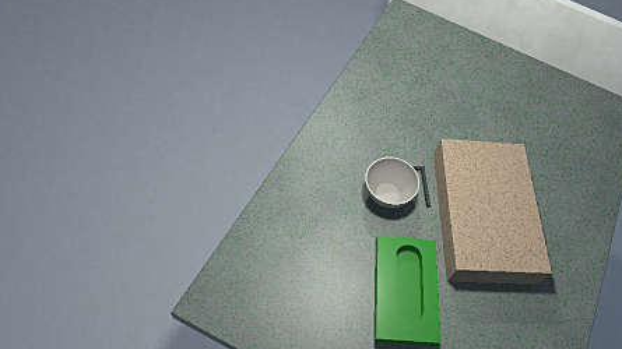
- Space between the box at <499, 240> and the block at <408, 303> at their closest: 2 centimetres
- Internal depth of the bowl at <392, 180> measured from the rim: 5 centimetres
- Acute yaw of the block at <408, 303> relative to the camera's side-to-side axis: 85 degrees
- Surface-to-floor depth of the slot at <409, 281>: 2 centimetres
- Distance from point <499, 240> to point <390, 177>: 22 centimetres
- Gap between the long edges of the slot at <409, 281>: 4 centimetres
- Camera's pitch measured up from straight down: 31 degrees
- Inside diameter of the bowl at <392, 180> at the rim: 9 centimetres
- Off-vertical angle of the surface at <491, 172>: 90 degrees
